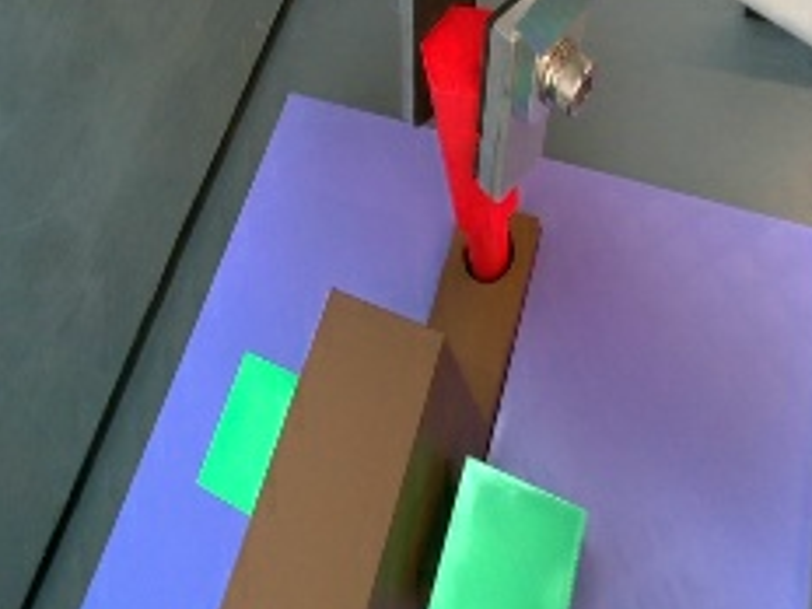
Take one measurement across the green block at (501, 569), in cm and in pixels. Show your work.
Actual span ≈ 3.0 cm
Opposite edges: (442, 554), (571, 587)
Span in the image = √((571 - 442)² + (587 - 554)²) = 133 px
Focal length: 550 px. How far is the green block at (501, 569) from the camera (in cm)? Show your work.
Distance = focal length · actual span / span in the image = 550 · 3.0 / 133 = 12.4 cm
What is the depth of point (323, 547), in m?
0.113
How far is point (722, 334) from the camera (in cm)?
18.5
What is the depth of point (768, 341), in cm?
18.1
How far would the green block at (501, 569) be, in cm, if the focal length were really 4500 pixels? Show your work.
Distance = focal length · actual span / span in the image = 4500 · 3.0 / 133 = 101.5 cm
